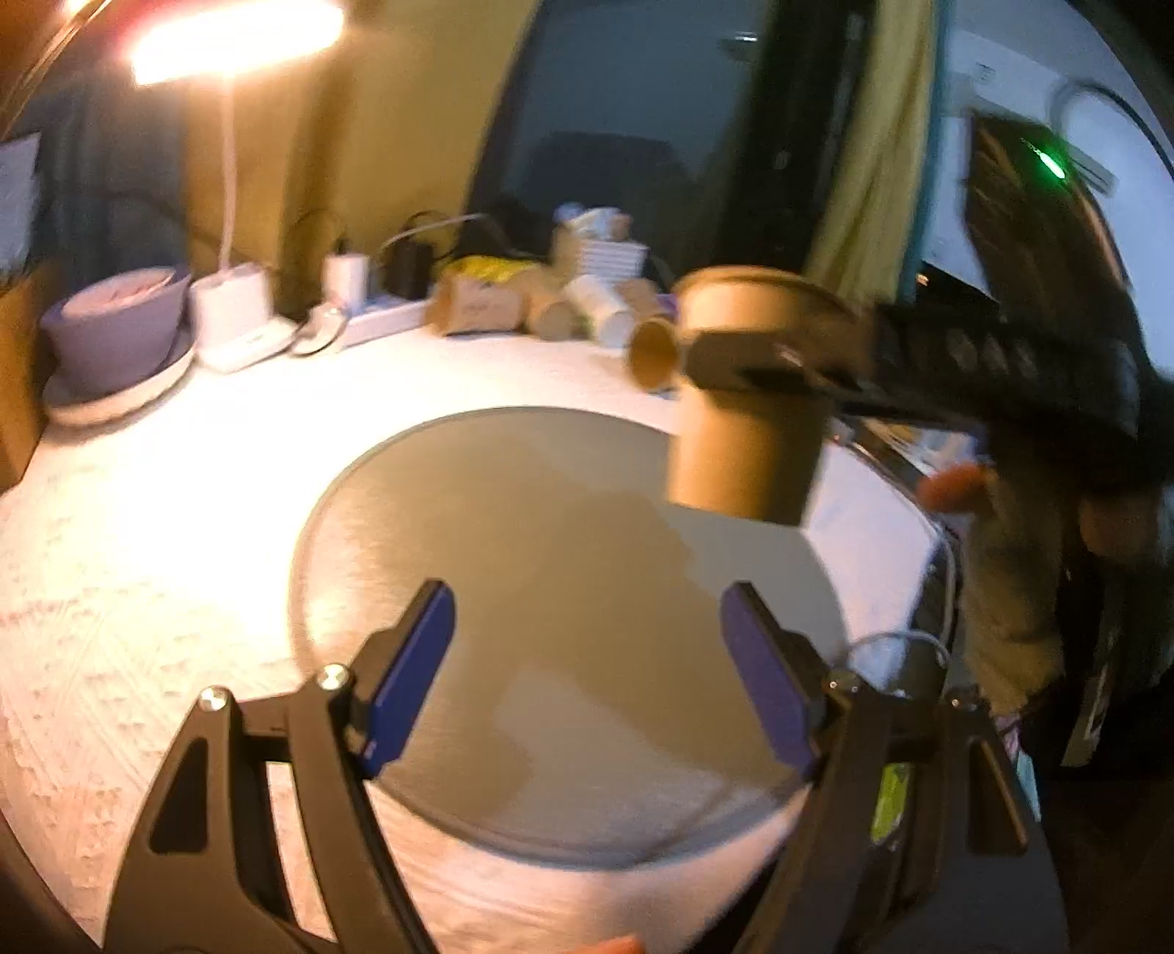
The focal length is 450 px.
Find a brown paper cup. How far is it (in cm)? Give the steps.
Pixel: (654, 352)
Opposite edges: (654, 318), (654, 392)
Size in the image = 392 - 318 = 74 px
True size ≈ 7.4 cm
Depth = focal length · true size / size in the image = 450 · 7.4 / 74 = 45.0 cm
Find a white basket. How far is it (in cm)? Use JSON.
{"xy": [577, 256], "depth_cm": 52.7}
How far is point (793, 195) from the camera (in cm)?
91.2
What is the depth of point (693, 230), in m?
1.038
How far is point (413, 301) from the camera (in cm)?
45.4
